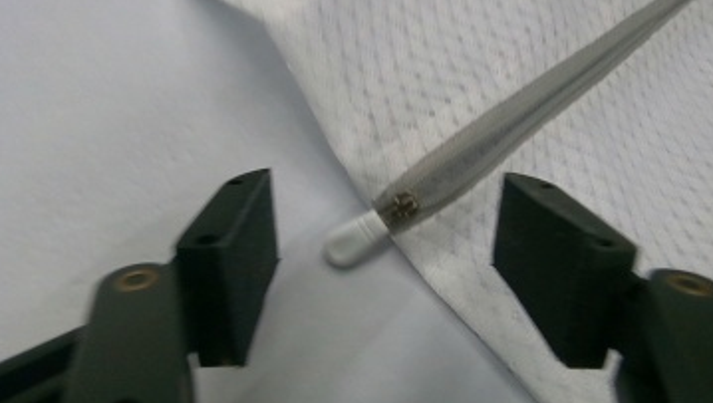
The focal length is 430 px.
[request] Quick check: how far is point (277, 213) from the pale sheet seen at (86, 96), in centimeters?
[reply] about 7.2 cm
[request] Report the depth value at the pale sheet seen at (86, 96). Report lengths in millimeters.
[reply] about 136 mm
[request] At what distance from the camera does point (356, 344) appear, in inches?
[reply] about 4.6 in
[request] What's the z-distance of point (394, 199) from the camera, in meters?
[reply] about 0.129 m
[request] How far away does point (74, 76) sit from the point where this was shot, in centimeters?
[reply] about 13.8 cm
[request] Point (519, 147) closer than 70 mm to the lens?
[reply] no
